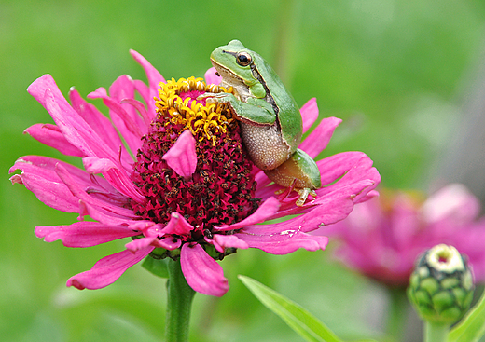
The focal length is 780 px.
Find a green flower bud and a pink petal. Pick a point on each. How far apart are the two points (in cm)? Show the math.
Green flower bud: at (441, 285), depth ≈ 19.0 cm
Pink petal: at (56, 187), depth ≈ 17.0 cm
Offset across the image ≈ 9.2 cm
Depth offset = 19.0 - 17.0 = 2.0 cm
Distance = √(offset across the image² + depth offset²) = √(9.2² + 2.0²) = 9.4 cm
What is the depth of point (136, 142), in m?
0.201
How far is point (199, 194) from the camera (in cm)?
18.2
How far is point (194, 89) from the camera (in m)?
0.188
